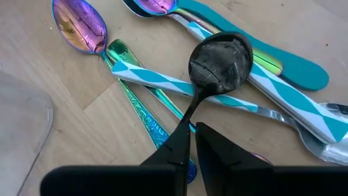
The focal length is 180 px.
Q: Relative to where the hand is now, is the black spoon near <220, 56> left or right?
A: right
Q: I'd like to know the vertical offset, gripper frame, from my fingers' line to the black spoon near <220, 56>. No need to be exact.
A: 4 centimeters up
